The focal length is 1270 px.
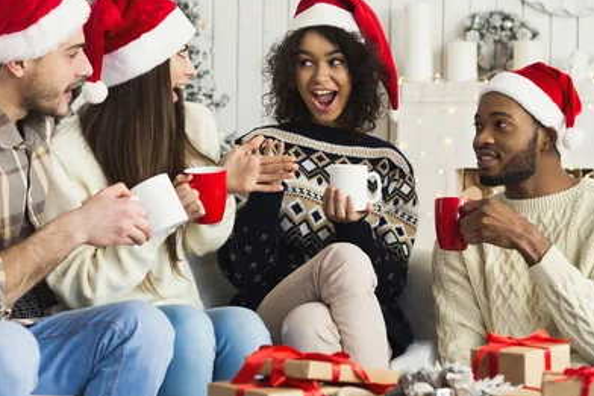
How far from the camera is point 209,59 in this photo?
16.6ft

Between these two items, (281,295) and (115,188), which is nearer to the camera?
(115,188)

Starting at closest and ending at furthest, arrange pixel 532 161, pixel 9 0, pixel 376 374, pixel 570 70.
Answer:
1. pixel 376 374
2. pixel 9 0
3. pixel 532 161
4. pixel 570 70

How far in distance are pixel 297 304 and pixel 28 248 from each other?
702 millimetres

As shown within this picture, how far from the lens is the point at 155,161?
8.61 feet

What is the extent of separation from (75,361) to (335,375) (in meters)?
0.58

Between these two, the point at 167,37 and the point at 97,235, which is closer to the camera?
the point at 97,235

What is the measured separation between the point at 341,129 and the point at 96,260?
2.72ft

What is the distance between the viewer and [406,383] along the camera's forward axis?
1.73 meters

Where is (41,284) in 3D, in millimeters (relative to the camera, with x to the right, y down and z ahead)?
(-508, 172, 2511)

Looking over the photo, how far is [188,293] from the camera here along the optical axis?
267cm

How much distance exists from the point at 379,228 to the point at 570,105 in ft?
1.67

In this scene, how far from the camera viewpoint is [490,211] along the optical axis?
2427 mm

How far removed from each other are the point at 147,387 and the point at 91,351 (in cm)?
12

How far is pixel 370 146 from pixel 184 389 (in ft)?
3.03

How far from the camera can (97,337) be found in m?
2.21

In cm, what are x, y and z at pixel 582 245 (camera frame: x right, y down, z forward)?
(59, 10, 262)

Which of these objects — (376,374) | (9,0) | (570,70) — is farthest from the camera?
(570,70)

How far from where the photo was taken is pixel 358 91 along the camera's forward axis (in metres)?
3.12

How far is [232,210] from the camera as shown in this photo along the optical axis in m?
2.75

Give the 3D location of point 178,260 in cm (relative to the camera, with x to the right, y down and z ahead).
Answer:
(-25, 13, 264)

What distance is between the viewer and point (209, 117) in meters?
2.83

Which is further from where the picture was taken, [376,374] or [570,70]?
[570,70]
